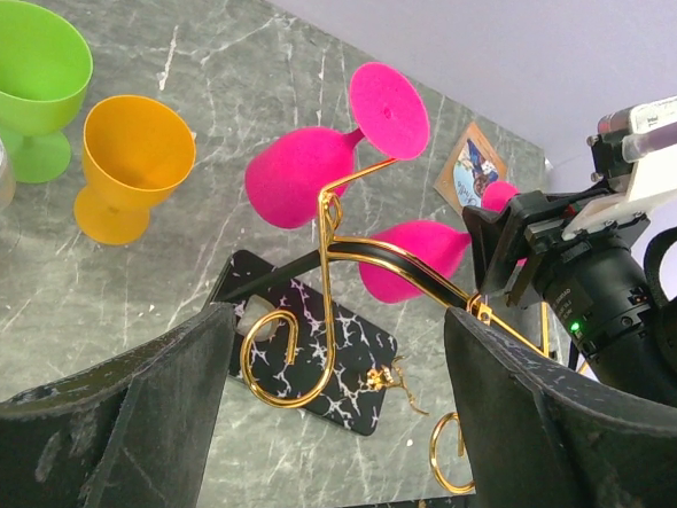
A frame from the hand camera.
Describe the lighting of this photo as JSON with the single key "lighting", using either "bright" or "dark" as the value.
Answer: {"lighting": "bright"}
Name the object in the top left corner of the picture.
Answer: a green goblet
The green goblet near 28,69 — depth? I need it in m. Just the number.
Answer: 0.375
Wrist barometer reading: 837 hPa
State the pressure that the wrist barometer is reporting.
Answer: The wrist barometer reports 837 hPa.
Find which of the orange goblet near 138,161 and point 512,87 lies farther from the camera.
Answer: point 512,87
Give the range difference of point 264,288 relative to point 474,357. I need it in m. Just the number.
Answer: 0.311
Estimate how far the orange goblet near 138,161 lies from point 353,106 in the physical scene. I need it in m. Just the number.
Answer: 0.226
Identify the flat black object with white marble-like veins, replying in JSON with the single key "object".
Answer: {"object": "rectangular slab or tray"}
